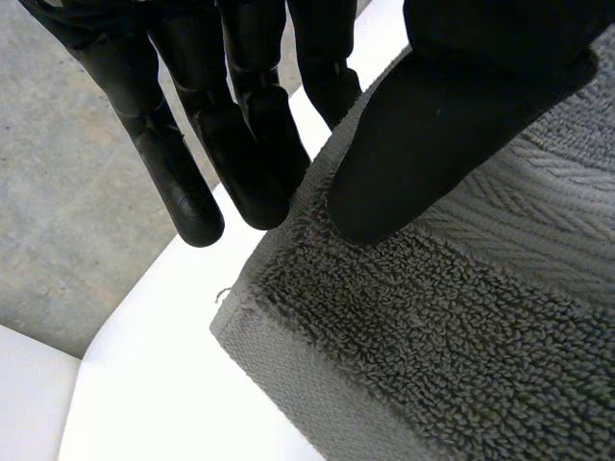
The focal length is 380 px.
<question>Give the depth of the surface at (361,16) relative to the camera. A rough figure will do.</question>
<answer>21 inches.</answer>
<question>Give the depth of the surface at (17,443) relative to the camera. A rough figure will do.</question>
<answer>13 inches.</answer>
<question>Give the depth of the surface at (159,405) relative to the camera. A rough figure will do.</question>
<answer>10 inches.</answer>
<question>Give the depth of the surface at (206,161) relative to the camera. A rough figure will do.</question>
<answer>20 inches.</answer>
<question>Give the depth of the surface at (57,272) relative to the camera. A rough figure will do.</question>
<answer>19 inches.</answer>
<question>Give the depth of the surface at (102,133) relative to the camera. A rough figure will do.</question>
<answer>18 inches.</answer>
